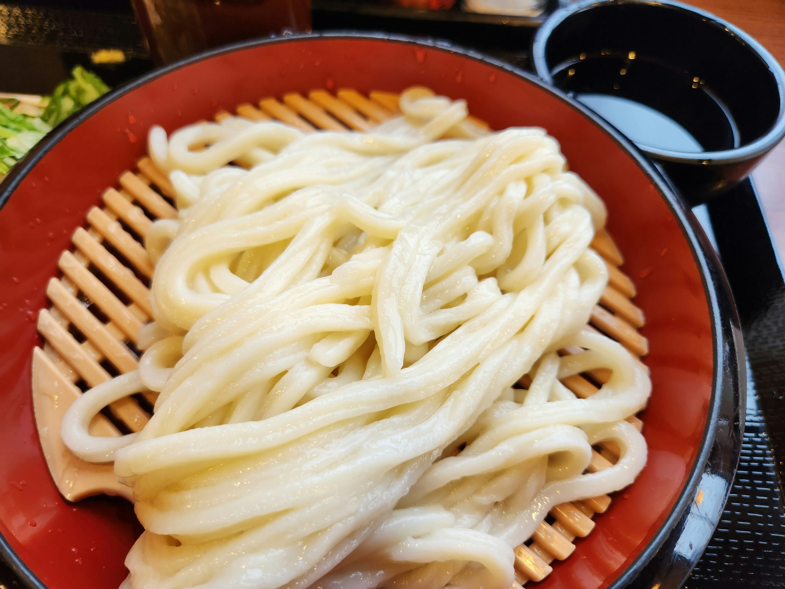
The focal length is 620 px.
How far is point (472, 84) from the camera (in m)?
0.215
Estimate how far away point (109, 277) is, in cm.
17.6
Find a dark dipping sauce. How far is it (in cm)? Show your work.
Location: (648, 101)
Edges: (557, 65), (739, 139)
Apparent size = √((739 - 557)² + (139 - 65)²) = 196 px
Actual size ≈ 7.8 cm
Distance = focal length · actual size / apparent size = 620 · 7.8 / 196 = 24.7 cm
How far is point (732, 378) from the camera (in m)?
0.153
